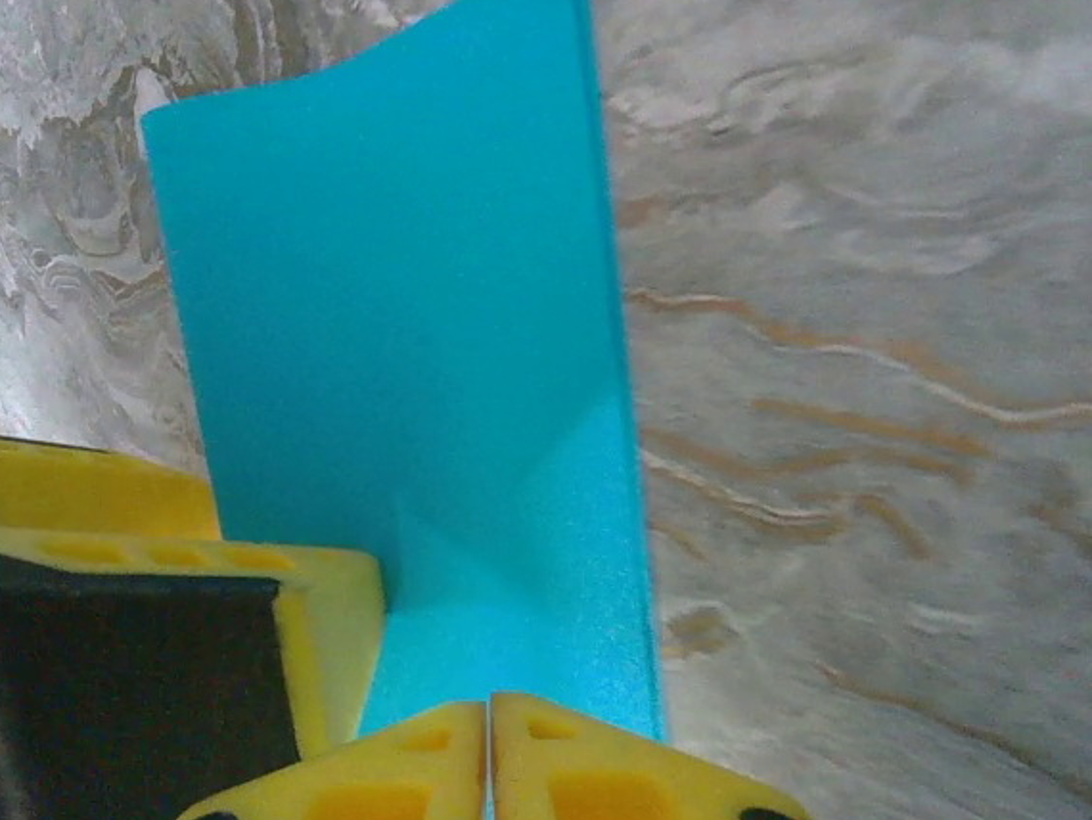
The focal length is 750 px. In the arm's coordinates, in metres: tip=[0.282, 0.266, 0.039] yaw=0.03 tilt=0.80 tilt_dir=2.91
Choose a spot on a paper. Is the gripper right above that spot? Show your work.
Paper: pixel (403, 334)
Spot straight below the gripper: (595, 665)
Offset right in the image ≈ -0.035 m
Offset up in the image ≈ 0.046 m
Image right, in the arm's axes = (cos(yaw), sin(yaw)) = (cos(0.03), sin(0.03)) = (1.000, 0.030)
Image up, in the arm's axes = (-sin(yaw), cos(yaw)) = (-0.030, 1.000)
Move = offset right · image right + offset up · image up = -0.035 · (1.000, 0.030) + 0.046 · (-0.030, 1.000) = (-0.036, 0.045) m
Goal = tip + move = (0.282, 0.266) + (-0.036, 0.045) = (0.246, 0.311) m
Distance to move = √((-0.036)² + 0.045²) = 0.058 m
Lined up (within 0.02 m)? 0.058 ≥ 0.02, so no
